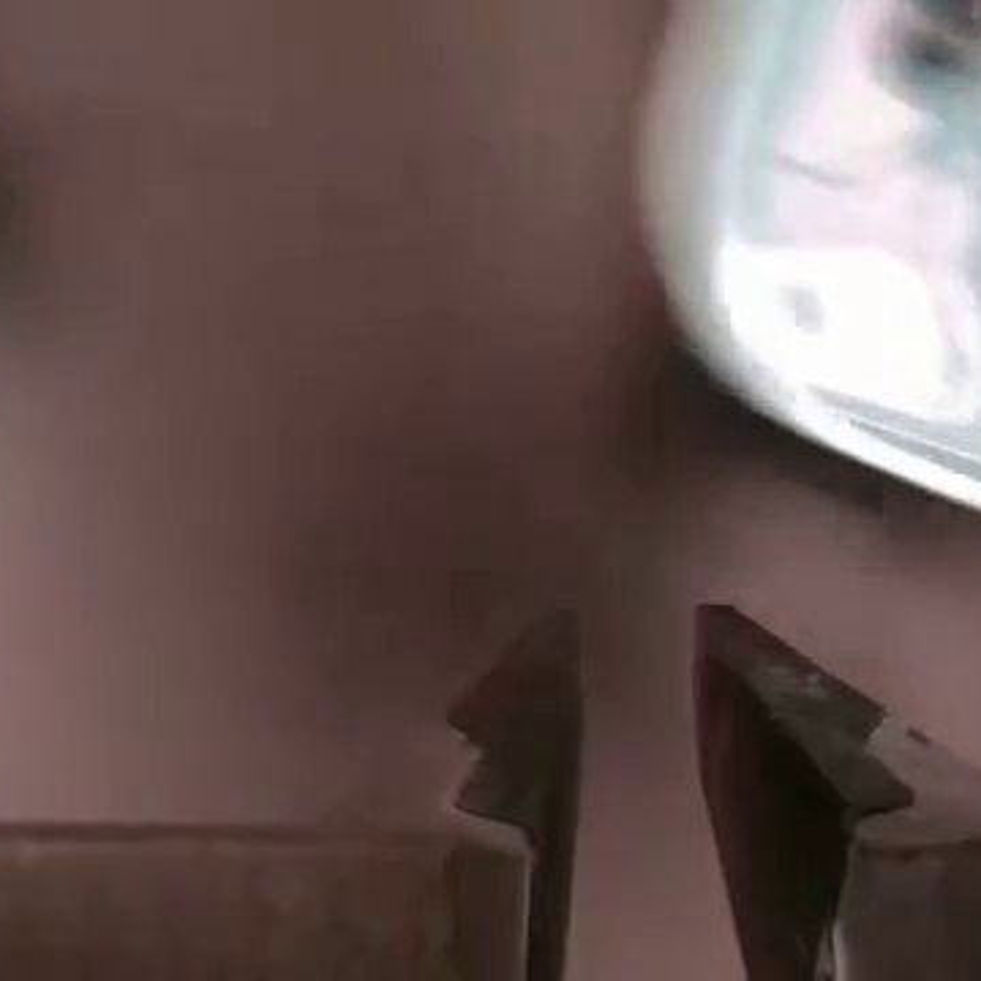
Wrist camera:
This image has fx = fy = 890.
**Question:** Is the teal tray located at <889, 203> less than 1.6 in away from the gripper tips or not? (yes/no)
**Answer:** no

